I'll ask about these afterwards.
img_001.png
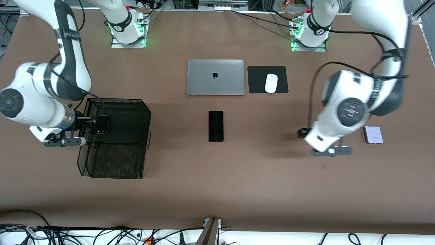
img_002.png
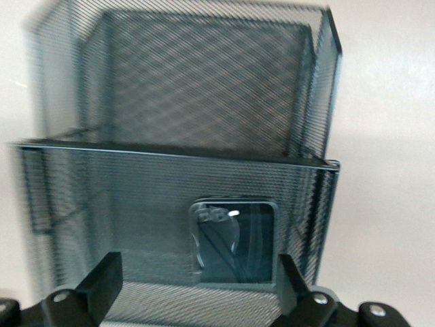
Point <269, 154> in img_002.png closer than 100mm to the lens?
no
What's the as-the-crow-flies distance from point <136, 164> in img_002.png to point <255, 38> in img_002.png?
about 219mm
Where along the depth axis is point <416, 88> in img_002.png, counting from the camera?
about 330mm
